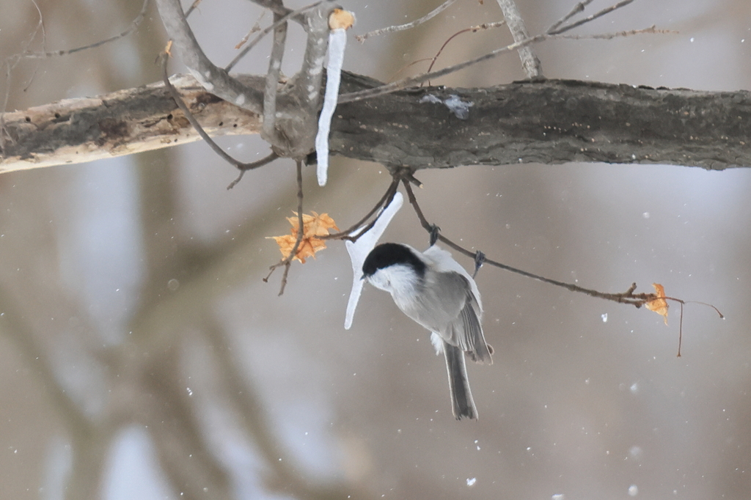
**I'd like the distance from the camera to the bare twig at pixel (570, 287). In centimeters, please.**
42.7 centimeters

